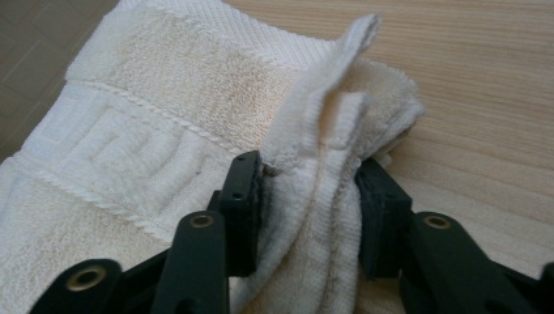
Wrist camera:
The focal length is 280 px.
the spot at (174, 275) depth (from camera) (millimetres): 52
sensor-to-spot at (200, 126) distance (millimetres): 94
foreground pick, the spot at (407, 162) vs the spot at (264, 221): spot at (264, 221)
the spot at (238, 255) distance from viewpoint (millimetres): 74
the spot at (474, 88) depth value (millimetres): 113
